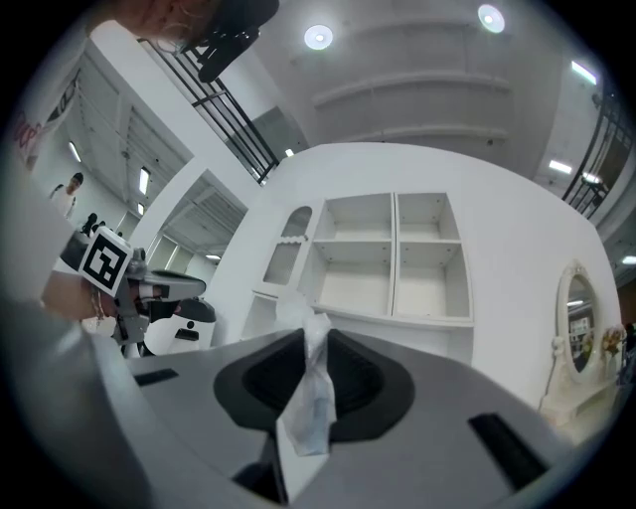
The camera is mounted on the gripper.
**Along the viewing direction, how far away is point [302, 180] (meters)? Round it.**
1.7

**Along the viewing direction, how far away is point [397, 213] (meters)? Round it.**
0.7

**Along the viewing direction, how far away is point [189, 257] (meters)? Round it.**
5.2

